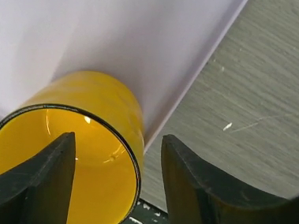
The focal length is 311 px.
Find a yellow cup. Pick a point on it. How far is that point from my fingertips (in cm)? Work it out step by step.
Where the fingertips would meet: pixel (117, 140), depth ≈ 14.9 cm
Yellow cup: pixel (103, 108), depth ≈ 16.8 cm
Forward = object depth - fingertip depth = 16.8 - 14.9 = 1.9 cm
Right of the fingertips ≈ -0.8 cm
Down from the fingertips ≈ -1.5 cm
Total distance = √(forward² + right² + down²) = √(1.9² + (-0.8)² + (-1.5)²) = 2.5 cm
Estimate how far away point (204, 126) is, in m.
0.243
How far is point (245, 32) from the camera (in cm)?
21.6
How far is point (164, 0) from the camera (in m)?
0.212
